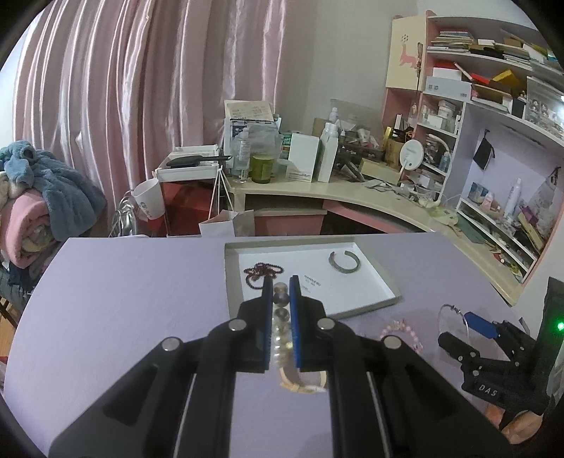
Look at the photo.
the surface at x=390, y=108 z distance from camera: 107.3 cm
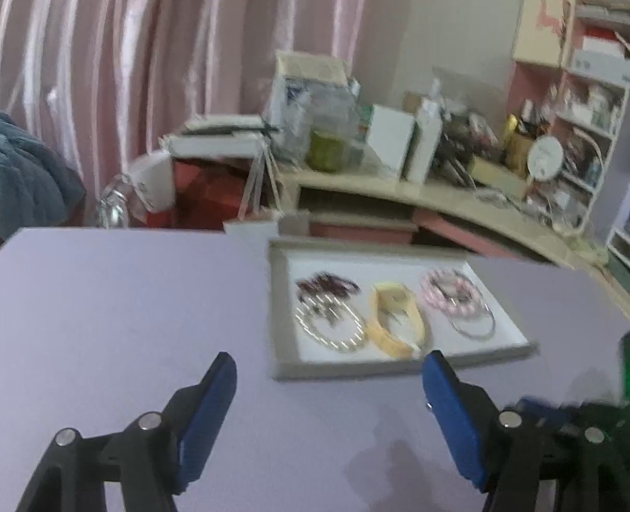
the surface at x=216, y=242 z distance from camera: 41.2 cm
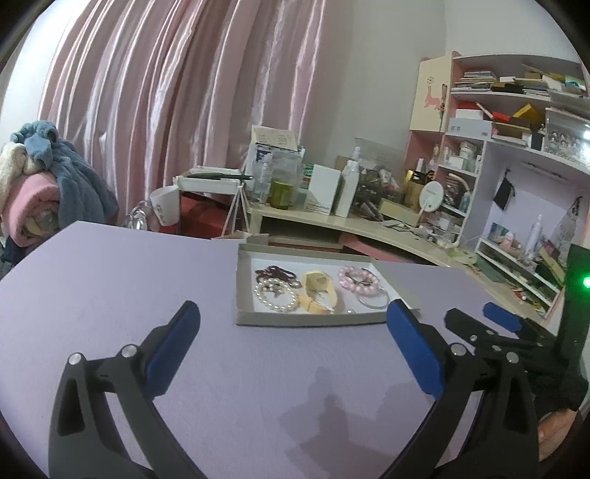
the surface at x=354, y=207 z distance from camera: 108.0 cm
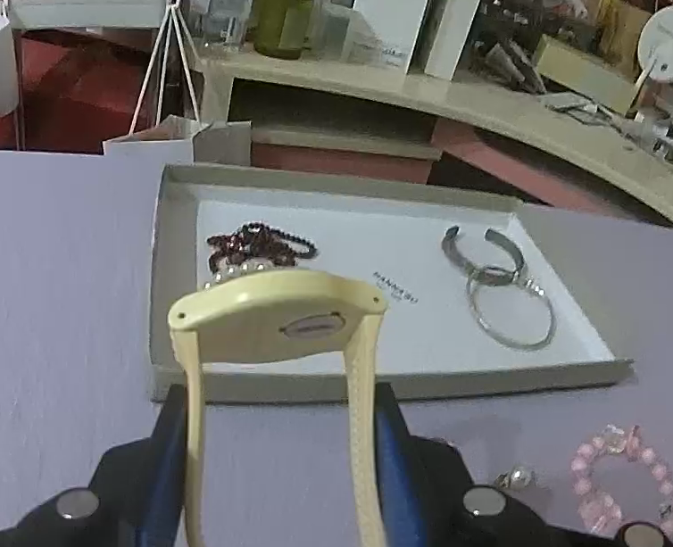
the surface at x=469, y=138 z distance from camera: 80.7 cm
